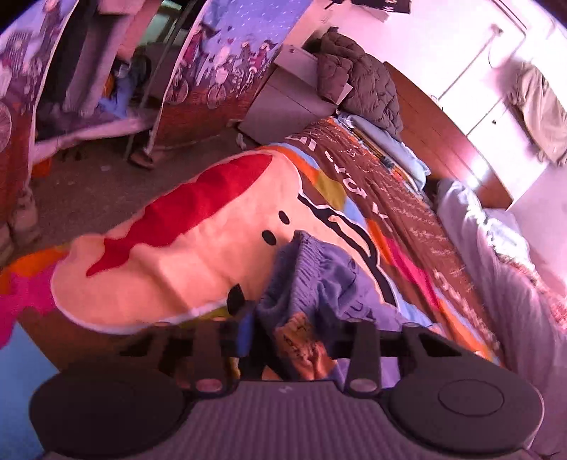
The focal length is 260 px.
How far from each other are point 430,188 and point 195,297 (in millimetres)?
1804

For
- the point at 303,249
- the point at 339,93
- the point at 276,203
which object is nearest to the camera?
the point at 303,249

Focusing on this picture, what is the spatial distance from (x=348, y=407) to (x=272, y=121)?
1500 millimetres

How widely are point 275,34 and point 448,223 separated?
1.12m

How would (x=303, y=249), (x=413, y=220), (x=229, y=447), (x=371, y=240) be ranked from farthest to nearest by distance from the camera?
(x=413, y=220) → (x=371, y=240) → (x=303, y=249) → (x=229, y=447)

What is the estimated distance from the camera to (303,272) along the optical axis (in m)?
0.15

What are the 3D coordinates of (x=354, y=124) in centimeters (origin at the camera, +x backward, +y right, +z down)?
(-126.8, 36.5, -64.7)

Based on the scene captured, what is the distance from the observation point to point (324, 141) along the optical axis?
23.44 inches

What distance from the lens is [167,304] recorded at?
0.11 m

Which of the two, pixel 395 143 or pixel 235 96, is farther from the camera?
pixel 395 143

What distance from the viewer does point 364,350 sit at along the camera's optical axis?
0.247ft

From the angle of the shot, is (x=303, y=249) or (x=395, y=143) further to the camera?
(x=395, y=143)

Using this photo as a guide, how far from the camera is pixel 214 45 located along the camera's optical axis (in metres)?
0.56

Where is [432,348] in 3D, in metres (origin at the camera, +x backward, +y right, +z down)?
(-0.078, 0.052, 0.037)

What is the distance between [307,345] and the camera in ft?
0.40

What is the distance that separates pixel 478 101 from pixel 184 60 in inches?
76.30

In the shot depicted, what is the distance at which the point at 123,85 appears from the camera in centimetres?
62.7

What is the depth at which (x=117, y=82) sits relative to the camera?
601 millimetres

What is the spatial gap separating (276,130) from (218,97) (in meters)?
0.64

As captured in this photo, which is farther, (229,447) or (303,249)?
(303,249)

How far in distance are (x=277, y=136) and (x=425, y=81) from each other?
1.17m

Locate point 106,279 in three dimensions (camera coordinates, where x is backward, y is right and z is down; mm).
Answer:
(-99, -82, 16)

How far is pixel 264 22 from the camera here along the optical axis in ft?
2.10
